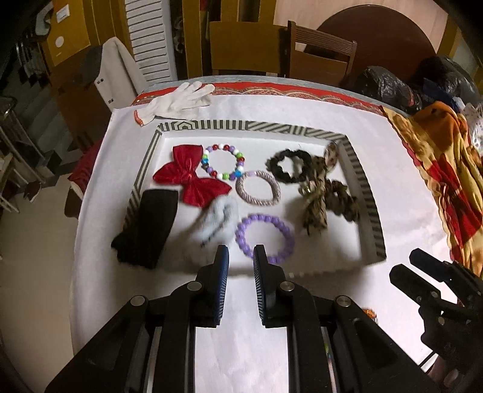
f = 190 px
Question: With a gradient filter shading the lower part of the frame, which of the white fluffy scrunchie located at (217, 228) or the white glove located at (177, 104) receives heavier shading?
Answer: The white fluffy scrunchie

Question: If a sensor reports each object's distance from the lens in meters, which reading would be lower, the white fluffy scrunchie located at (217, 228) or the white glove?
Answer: The white fluffy scrunchie

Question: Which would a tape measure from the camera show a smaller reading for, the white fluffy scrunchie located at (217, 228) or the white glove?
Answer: The white fluffy scrunchie

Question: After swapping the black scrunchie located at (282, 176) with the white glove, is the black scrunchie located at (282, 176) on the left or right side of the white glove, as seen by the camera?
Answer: Left

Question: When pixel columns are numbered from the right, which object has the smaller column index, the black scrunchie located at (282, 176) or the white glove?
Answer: The black scrunchie

